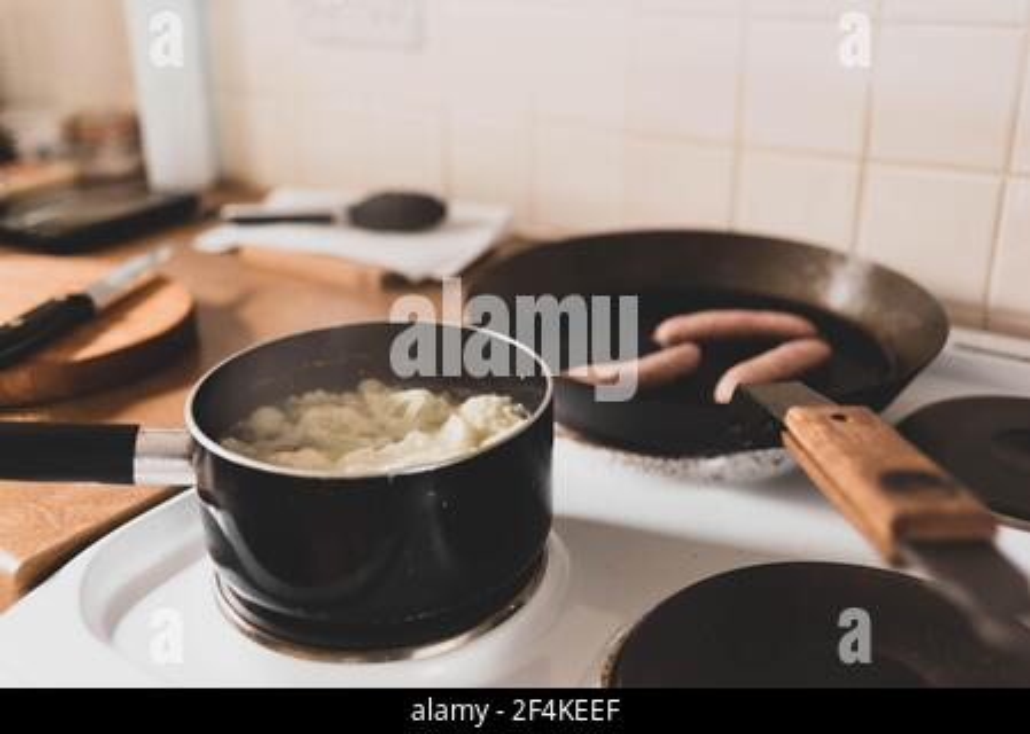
Question: Of the two, the sausage at 732,326 and the black pan rim at 359,478, which is closest to the camera?
Answer: the black pan rim

Question: Of the two, the sausage in frying pan at 774,368 and the black saucepan at 728,278, which is closest to the camera?
Answer: the sausage in frying pan

Question: Of the two, point 180,310 and the cooking utensil at 356,214, which is closest to the camera?
Answer: point 180,310

Question: Of the two, point 443,225 and point 943,102, which is closest to the camera?
Answer: point 943,102

Question: Let me know the depth of point 480,17. A rough figure will do. Write numbers in words.
Answer: one hundred twenty-four centimetres

